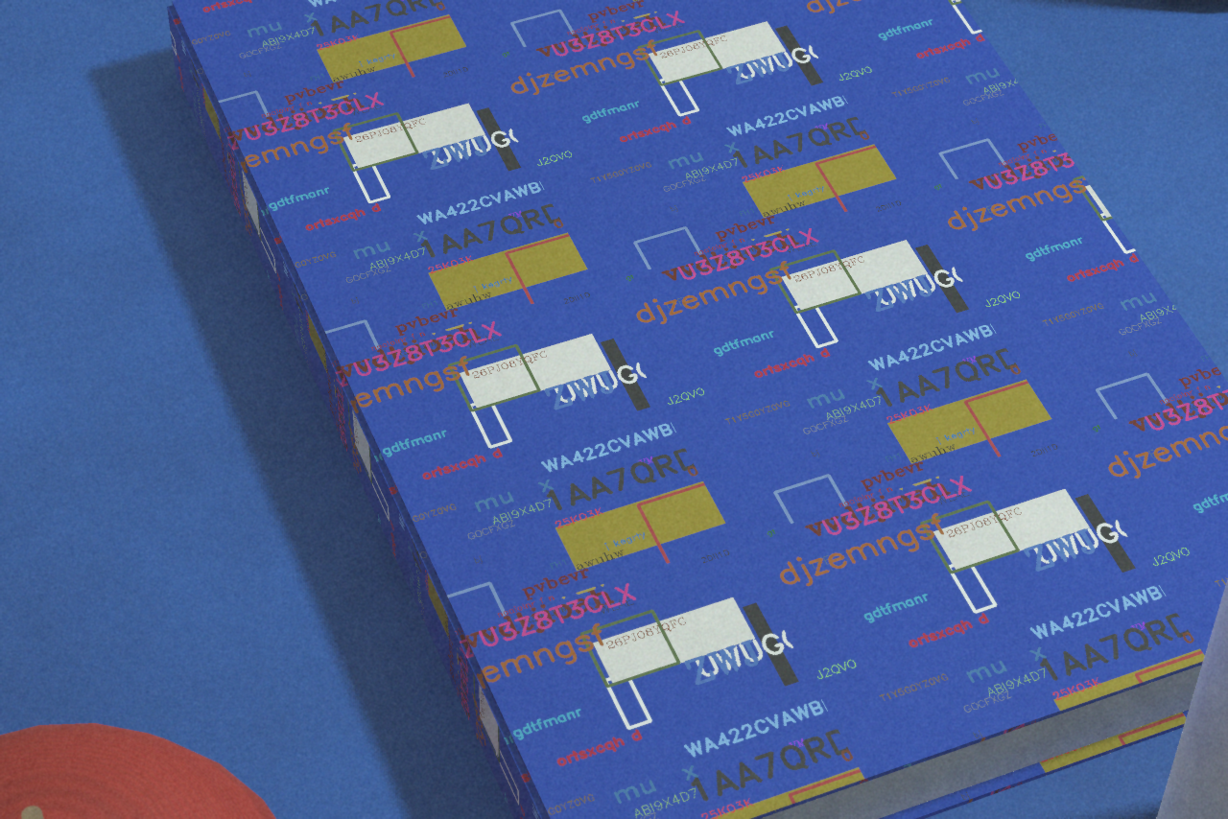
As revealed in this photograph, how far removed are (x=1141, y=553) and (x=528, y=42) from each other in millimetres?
145

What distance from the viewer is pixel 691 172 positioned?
50.9 cm

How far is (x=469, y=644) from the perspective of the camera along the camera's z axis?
44.7cm

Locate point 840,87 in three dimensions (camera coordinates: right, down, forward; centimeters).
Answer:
(3.9, -5.6, 52.2)

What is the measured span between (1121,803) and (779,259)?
10.6cm

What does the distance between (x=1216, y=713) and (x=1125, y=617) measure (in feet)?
0.26

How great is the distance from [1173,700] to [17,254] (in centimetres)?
20.8

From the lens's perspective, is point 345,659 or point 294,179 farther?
point 294,179

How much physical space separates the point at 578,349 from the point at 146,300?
0.08 m

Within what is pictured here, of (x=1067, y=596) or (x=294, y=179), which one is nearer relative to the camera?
(x=1067, y=596)

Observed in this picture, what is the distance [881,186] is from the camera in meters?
0.51

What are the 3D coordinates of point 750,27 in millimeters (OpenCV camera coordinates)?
(24, -67, 531)

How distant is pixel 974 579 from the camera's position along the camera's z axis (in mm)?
456

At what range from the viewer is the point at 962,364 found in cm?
48.3

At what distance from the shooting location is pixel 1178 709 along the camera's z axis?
18.12 inches

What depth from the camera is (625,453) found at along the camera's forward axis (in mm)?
470

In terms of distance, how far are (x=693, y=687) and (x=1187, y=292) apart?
12.9 cm

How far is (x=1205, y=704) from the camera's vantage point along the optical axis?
379 millimetres

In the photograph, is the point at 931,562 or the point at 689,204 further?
the point at 689,204

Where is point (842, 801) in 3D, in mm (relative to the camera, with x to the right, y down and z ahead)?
(33, 57, 440)

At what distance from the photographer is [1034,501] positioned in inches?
18.33
